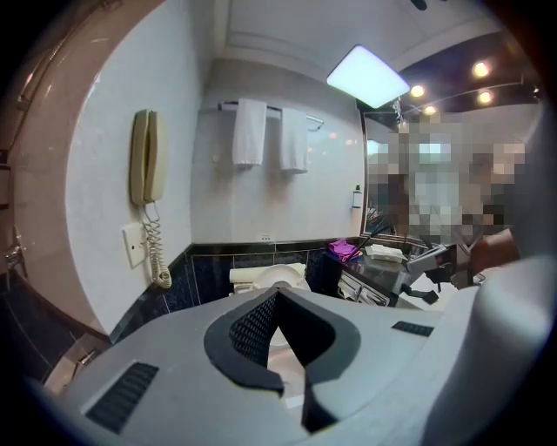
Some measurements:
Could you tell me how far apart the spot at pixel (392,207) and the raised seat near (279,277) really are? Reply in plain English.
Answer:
The distance is about 113.1 cm.
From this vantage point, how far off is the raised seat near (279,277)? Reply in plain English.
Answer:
Approximately 58.1 cm.
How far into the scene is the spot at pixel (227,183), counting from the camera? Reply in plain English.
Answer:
63.4 cm.
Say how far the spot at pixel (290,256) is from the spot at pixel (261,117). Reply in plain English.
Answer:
My estimate is 78.8 cm.
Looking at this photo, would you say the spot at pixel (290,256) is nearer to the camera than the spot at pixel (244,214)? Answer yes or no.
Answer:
No.
